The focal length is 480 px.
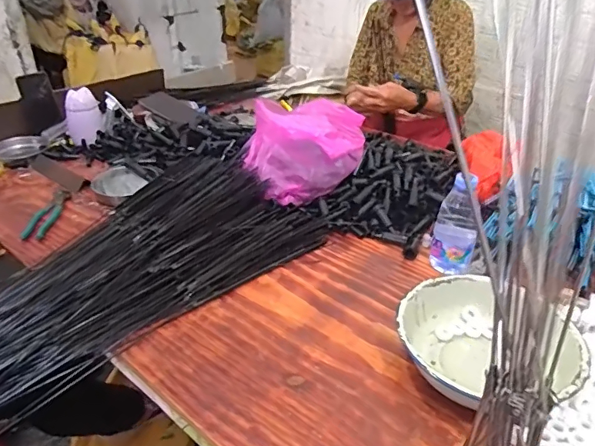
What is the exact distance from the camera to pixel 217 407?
0.553m

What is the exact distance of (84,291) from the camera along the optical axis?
0.674 meters

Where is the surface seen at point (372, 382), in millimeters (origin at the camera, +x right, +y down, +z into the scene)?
(91, 195, 587)

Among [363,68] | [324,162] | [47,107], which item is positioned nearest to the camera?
[324,162]

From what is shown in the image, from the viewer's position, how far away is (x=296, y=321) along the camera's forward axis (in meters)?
0.677

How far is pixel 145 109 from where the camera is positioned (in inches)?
45.23

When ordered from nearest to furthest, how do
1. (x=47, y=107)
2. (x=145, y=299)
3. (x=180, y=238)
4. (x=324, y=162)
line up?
1. (x=145, y=299)
2. (x=180, y=238)
3. (x=324, y=162)
4. (x=47, y=107)

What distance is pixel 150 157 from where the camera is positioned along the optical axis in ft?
3.402

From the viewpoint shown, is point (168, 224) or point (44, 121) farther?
point (44, 121)

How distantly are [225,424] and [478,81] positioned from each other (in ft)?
5.494

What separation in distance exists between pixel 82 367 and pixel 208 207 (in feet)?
1.062

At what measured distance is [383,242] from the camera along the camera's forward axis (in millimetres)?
849

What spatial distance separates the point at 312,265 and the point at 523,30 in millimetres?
1423

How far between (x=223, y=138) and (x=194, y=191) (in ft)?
0.776

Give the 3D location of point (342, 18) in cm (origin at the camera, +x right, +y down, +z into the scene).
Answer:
(19.2, -88.0, 205.9)

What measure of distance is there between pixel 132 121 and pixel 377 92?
25.10 inches

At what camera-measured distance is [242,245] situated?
0.789 meters

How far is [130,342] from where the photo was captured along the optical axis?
2.074 ft

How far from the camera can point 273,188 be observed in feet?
2.881

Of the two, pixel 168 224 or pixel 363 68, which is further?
pixel 363 68

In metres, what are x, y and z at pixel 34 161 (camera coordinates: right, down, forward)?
(-0.596, -0.139, 1.087)

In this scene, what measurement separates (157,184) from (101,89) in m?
0.482

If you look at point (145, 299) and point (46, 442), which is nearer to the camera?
point (145, 299)
